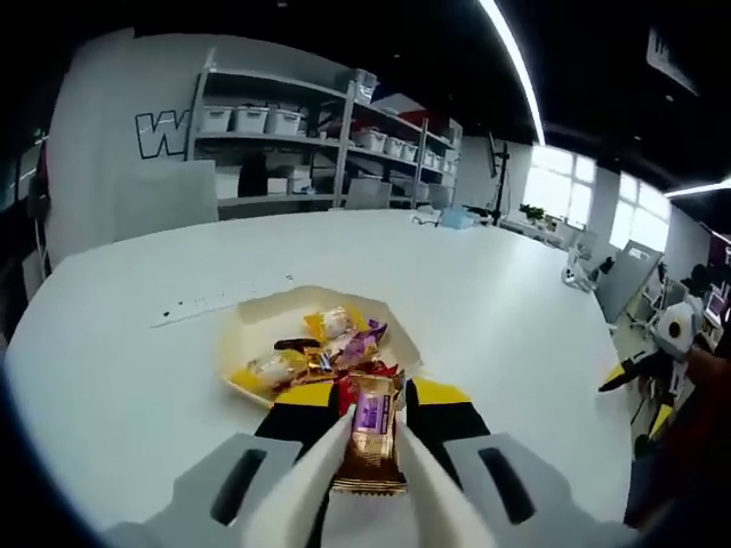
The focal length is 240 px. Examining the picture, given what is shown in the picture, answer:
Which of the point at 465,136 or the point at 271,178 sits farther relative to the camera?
the point at 465,136

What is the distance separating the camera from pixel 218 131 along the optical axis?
1287mm

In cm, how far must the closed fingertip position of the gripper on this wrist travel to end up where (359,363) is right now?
8.0

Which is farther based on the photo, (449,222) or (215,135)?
(215,135)

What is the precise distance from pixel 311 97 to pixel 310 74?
0.553 metres

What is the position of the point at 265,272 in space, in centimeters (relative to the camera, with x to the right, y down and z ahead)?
(-19.8, -0.6, 42.6)

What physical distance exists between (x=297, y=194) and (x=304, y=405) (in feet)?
7.480

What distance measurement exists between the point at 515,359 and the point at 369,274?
1.019 ft

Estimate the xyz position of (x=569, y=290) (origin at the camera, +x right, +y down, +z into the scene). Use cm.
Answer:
(61.6, 4.7, 56.0)

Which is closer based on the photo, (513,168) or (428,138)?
(428,138)

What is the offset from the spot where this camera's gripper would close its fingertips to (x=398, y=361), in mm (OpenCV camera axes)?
(31, 40, 119)

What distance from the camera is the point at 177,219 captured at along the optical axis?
69.5cm

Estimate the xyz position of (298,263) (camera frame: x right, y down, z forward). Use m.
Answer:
(-0.150, -0.025, 0.489)

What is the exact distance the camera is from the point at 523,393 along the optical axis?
21.5cm

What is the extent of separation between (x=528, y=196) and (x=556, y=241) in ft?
8.673

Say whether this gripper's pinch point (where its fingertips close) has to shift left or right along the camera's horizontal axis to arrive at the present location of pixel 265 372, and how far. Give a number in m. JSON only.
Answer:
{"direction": "left", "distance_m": 0.084}

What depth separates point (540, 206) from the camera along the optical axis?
4197 millimetres

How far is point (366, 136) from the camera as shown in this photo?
2.485 metres

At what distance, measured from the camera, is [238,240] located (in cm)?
58.3

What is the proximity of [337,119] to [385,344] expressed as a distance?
2912 millimetres

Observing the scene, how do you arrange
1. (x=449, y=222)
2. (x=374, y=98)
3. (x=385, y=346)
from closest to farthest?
(x=385, y=346) < (x=449, y=222) < (x=374, y=98)

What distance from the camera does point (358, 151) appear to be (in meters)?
2.388

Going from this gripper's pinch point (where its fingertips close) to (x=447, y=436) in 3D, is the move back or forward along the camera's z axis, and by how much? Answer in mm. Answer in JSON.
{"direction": "back", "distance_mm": 66}

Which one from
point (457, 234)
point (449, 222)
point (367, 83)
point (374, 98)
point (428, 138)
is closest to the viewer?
point (457, 234)

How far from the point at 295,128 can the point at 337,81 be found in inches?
41.62

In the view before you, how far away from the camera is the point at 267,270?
0.436m

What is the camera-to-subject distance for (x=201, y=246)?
51.1 centimetres
